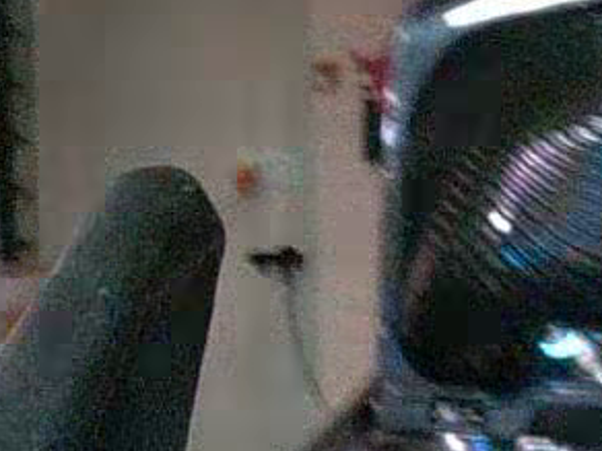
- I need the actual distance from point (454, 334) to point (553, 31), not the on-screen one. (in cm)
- The distance is about 26.8 cm.
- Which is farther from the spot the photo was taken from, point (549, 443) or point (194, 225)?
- Point (549, 443) is further away.
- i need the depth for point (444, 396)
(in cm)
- Maybe 67.9 cm.
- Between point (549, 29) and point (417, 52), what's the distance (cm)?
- Roughly 11.5 cm.
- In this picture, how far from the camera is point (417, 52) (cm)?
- That's 72.0 cm.
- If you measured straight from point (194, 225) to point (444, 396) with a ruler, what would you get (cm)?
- Close to 61.3 cm.
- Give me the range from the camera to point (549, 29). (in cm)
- The depth is 68.8 cm.
